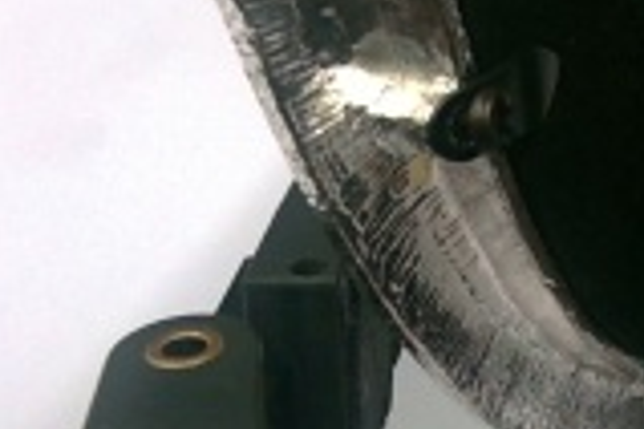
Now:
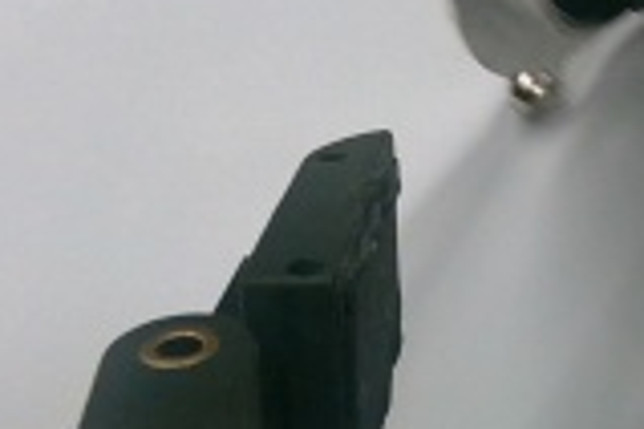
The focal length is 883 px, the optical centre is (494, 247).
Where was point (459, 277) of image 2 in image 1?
out of view
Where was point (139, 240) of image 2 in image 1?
out of view
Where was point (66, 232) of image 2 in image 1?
out of view
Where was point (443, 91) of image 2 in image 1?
hidden
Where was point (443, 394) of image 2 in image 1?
out of view
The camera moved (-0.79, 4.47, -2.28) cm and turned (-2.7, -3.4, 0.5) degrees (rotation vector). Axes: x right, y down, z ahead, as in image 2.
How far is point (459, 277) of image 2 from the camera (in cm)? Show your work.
In image 1: out of view, so can't triangulate
Depth ~ 16.8 cm
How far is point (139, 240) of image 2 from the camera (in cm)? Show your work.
In image 1: out of view, so can't triangulate
Depth ~ 18.7 cm
